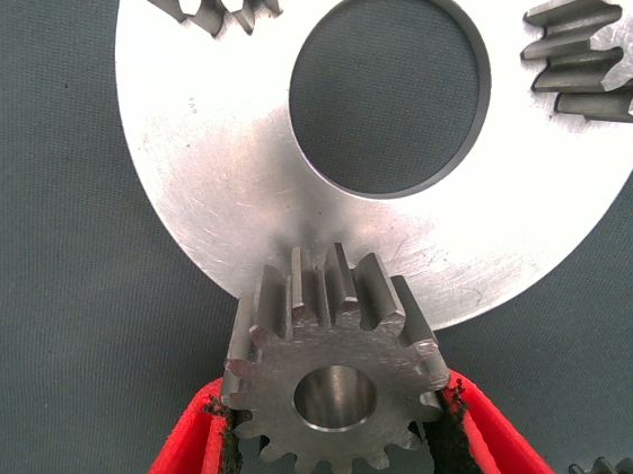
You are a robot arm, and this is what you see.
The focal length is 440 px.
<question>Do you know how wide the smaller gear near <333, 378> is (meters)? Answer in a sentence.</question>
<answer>The physical width of the smaller gear near <333, 378> comes out to 0.040 m.</answer>
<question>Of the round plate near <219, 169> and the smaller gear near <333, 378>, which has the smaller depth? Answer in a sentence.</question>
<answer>For the round plate near <219, 169> versus the smaller gear near <333, 378>, closer to the camera is the smaller gear.</answer>
